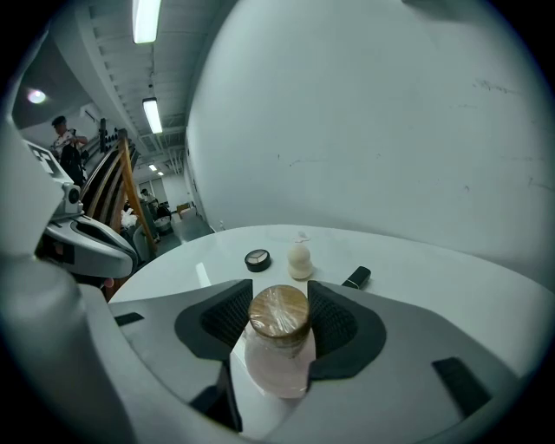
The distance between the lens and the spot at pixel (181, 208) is 4.419 metres.
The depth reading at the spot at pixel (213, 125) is 0.847 metres.
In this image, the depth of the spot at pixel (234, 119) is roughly 0.591 metres.
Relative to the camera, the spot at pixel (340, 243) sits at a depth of 0.268 metres.
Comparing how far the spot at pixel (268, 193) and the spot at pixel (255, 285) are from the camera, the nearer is the spot at pixel (255, 285).
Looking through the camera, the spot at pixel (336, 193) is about 0.328 metres away.
